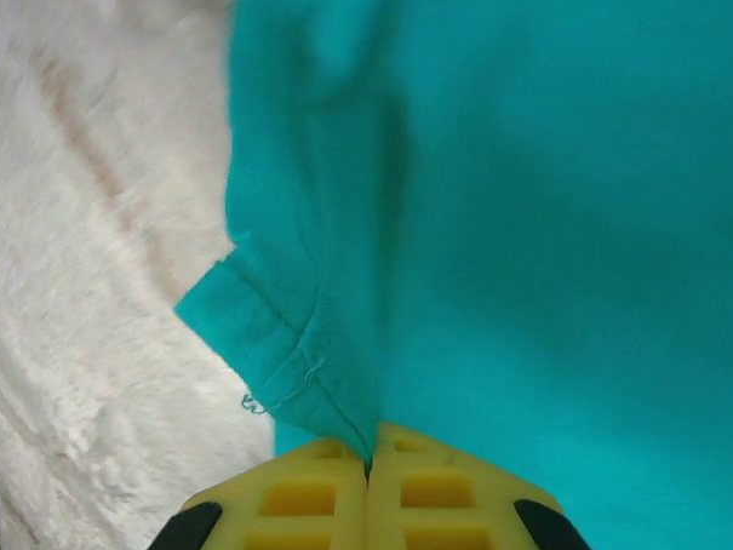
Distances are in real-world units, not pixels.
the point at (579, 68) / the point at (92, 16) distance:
179 mm
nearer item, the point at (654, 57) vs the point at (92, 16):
The point at (654, 57)
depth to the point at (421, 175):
144 mm
